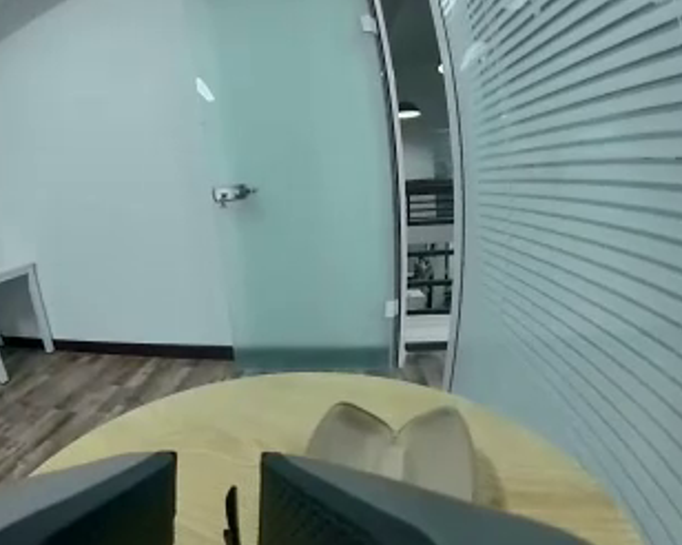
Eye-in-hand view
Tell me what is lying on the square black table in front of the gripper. The table in front of the gripper is actually round and light wood, and a beige object with two rounded lobes is on it.
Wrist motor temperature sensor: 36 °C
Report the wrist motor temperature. 36 °C
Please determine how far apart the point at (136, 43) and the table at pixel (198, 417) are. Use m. 2.03 meters
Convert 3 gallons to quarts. 12 quarts
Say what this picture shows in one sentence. A gripper's dark jaws reach over a round, light wooden table holding a beige two-lobed object, with a frosted glass door behind it.
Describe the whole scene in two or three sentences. This is an indoor room with white walls, a wood-look floor and a frosted glass door with a metal handle. A striped glass partition runs along the right side, and a narrow gap beside the door shows a darker space beyond. In the foreground, a gripper's dark jaws are over a round, pale wooden table with a beige object on it.
